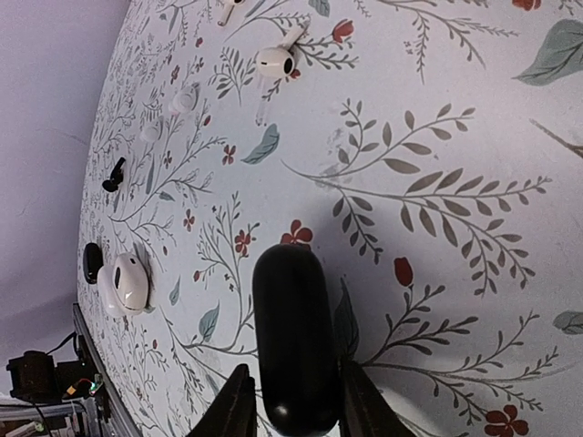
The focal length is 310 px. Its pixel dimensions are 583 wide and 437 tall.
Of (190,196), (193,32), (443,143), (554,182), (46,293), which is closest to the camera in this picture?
(554,182)

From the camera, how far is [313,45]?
12.9 cm

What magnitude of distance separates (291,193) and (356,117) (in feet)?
0.139

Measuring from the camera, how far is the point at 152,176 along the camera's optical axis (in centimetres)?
24.3

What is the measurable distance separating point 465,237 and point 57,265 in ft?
2.428

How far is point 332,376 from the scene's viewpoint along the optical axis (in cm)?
8.1

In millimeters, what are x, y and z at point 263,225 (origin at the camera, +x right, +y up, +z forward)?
(-13, -4, 142)

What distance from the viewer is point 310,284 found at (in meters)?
0.090

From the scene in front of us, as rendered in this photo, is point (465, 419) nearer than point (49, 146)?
Yes

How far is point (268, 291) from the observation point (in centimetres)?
9.0

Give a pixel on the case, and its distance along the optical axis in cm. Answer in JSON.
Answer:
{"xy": [293, 337], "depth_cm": 8.2}

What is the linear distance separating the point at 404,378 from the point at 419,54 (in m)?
0.113

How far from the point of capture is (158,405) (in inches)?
8.92

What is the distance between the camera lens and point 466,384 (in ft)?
0.250

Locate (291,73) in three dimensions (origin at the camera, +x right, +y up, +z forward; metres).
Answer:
(-0.001, 0.067, 0.136)

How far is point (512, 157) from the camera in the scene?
0.241 feet

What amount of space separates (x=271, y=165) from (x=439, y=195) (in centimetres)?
7.9

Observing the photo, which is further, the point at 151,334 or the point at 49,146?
the point at 49,146
